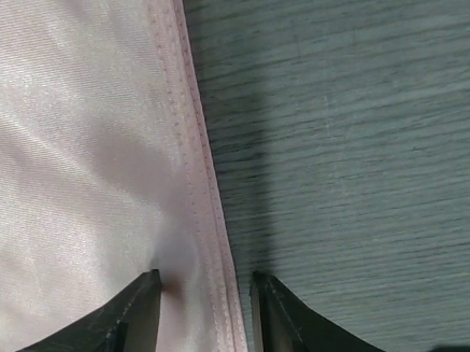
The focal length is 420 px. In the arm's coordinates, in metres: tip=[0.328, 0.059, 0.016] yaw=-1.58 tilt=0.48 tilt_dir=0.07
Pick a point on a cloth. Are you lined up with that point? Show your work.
Cloth: at (42, 174)
Spot straight below the gripper: (207, 279)
Error right in the picture ≈ -0.054 m
Error up in the picture ≈ 0.039 m
Picture right, in the arm's axes = (cos(yaw), sin(yaw)) = (cos(-1.58), sin(-1.58)) = (-0.009, -1.000)
Picture up, in the arm's axes = (-sin(yaw), cos(yaw)) = (1.000, -0.009)
Move = error right · picture right + error up · picture up = -0.054 · (-0.009, -1.000) + 0.039 · (1.000, -0.009) = (0.039, 0.054) m
Goal = tip + move = (0.328, 0.059) + (0.039, 0.054) = (0.367, 0.113) m
Length of the move = √(0.039² + 0.054²) = 0.067 m
Lined up (within 0.02 m)? 0.067 ≥ 0.02, so no
